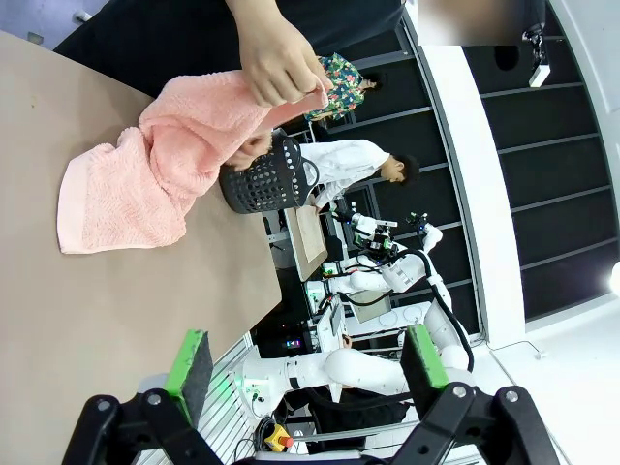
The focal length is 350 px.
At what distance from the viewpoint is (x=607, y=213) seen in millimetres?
3788

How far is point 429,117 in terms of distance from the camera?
14.952 feet

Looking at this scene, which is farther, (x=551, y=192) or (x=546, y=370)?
(x=551, y=192)

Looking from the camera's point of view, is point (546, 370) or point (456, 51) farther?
point (456, 51)

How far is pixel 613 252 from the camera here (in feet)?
12.536

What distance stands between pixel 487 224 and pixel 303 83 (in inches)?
177.63

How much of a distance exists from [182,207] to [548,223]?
4930mm

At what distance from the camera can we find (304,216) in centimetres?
247.4

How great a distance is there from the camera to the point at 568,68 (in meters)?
3.632

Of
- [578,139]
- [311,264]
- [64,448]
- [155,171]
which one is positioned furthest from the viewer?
[578,139]

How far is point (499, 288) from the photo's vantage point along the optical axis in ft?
14.118

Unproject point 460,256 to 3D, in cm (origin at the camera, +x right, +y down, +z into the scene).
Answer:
(215.7, 25.5, 469.7)

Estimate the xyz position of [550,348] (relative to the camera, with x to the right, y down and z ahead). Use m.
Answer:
(3.136, 1.427, 3.654)

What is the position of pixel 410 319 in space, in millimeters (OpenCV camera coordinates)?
(991, 792, 3294)

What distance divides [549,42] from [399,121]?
2698mm

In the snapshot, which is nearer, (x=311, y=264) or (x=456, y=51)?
(x=311, y=264)

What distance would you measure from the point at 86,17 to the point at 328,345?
261.2 cm

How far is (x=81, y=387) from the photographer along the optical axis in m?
0.356

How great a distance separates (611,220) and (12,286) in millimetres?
5923

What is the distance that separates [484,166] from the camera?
4191mm

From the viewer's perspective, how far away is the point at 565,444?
2.053 meters

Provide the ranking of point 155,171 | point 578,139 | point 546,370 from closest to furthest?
point 155,171 < point 546,370 < point 578,139

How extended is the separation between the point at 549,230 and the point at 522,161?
3.369 ft
